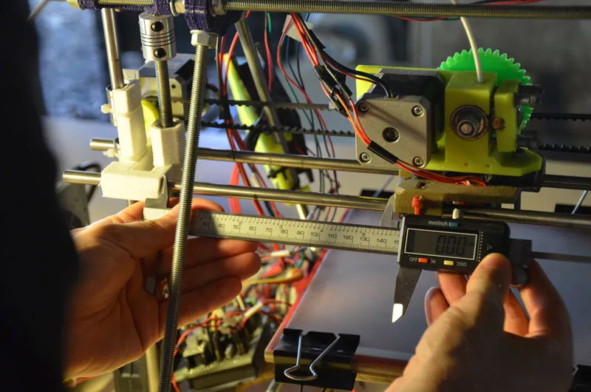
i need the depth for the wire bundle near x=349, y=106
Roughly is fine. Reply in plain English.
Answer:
Roughly 601 millimetres.
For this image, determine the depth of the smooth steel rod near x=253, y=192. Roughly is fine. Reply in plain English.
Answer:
I'd estimate 683 millimetres.
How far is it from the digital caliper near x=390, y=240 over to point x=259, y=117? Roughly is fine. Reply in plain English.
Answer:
I get 182 millimetres.
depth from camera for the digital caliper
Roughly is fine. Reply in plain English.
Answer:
Its depth is about 644 millimetres.
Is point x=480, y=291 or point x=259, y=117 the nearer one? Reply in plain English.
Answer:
Should be point x=480, y=291.
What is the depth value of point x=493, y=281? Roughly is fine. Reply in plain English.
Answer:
It's about 572 millimetres away.
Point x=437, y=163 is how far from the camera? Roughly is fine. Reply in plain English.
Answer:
About 623 millimetres from the camera.
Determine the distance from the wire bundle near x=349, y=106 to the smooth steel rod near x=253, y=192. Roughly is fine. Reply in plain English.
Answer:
Close to 112 millimetres.
